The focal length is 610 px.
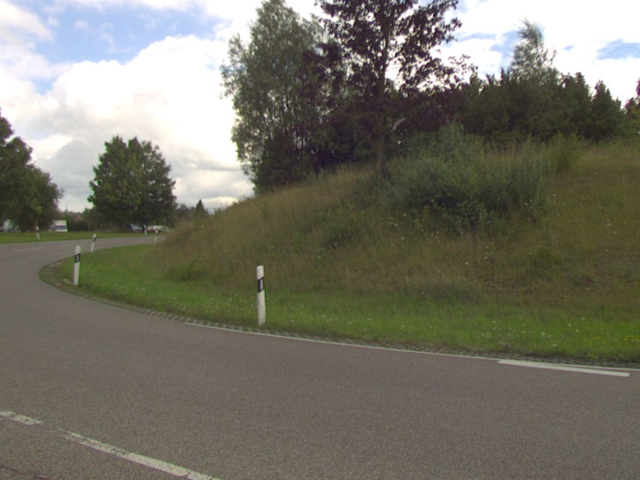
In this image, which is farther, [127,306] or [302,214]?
[302,214]

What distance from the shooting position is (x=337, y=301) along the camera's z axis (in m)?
14.0

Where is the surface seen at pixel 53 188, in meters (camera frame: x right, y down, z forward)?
(-29.32, -5.58, 66.97)

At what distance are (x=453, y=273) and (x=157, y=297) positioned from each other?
23.7 feet

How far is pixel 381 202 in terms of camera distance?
18728mm

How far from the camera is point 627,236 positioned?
14.1m

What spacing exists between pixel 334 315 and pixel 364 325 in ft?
6.23

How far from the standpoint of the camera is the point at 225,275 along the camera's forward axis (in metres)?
17.7

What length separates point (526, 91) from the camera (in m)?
27.2

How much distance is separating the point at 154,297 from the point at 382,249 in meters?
5.92

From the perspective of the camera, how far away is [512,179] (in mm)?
15977

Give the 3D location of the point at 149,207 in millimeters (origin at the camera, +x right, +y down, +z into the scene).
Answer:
(-20419, -3824, 72931)

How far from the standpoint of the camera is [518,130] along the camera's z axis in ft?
87.8

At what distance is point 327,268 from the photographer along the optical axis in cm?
1574

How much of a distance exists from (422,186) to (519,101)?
43.2ft

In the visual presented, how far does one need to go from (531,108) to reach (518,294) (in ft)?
54.2

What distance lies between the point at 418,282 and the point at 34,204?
49.5m

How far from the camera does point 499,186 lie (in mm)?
15834

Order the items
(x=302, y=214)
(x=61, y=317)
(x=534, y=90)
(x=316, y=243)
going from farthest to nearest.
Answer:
(x=534, y=90) > (x=302, y=214) > (x=316, y=243) > (x=61, y=317)

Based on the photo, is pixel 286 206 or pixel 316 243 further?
pixel 286 206

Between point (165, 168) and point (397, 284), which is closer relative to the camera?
point (397, 284)

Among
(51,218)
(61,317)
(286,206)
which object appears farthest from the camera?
(51,218)

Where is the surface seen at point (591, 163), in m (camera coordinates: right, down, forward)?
(8.31, -2.27, 18.52)
